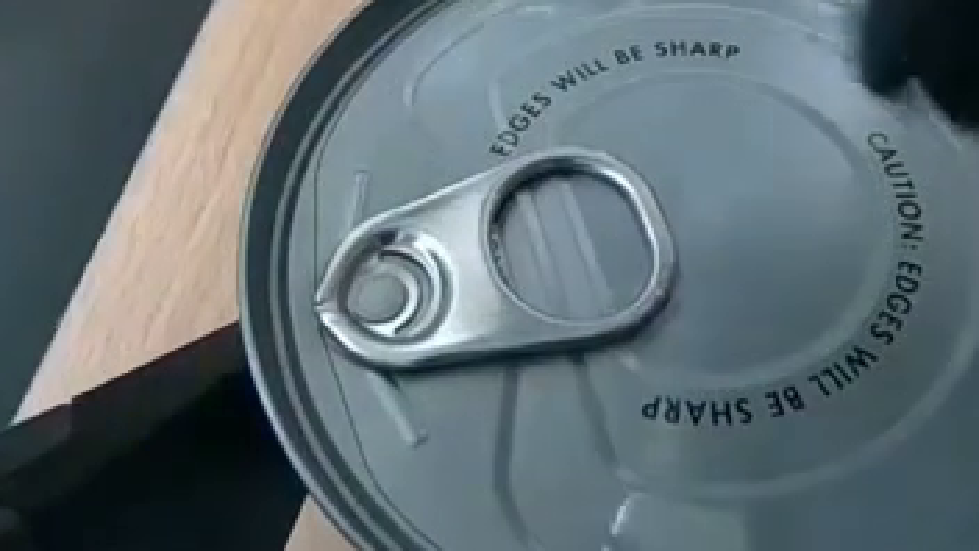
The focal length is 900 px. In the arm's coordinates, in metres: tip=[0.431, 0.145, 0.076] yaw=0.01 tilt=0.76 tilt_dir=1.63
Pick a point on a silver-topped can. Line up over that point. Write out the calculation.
Silver-topped can: pixel (707, 368)
Going straight down, the gripper lands at: (686, 326)
Error right in the image ≈ 0.001 m
Error up in the image ≈ -0.010 m
Image right, in the arm's axes = (cos(yaw), sin(yaw)) = (cos(0.01), sin(0.01)) = (1.000, 0.010)
Image up, in the arm's axes = (-sin(yaw), cos(yaw)) = (-0.010, 1.000)
Move = error right × image right + error up × image up = 0.001 × (1.000, 0.010) + (-0.010) × (-0.010, 1.000) = (0.001, -0.010) m
Goal = tip + move = (0.431, 0.145) + (0.001, -0.010) = (0.432, 0.135) m
Distance to move = √(0.001² + (-0.010)²) = 0.010 m
Lined up before the move (within 0.02 m)? 0.010 < 0.02, so yes
